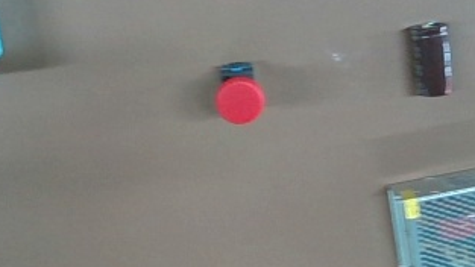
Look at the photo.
Prompt: Say the depth of the red cap. Use inches. Round it. Leave out the unit.
Response: 19

Prompt: Determine whether the red cap is narrower than 1 in.
Response: No

